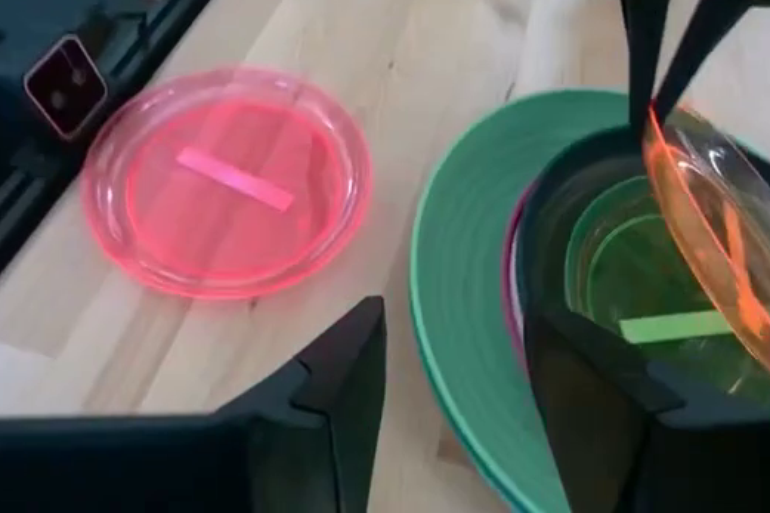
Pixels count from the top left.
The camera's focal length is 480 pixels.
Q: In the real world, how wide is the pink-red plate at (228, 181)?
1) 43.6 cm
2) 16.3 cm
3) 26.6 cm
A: 2) 16.3 cm
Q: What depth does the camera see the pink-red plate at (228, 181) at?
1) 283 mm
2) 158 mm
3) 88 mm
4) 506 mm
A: 1) 283 mm
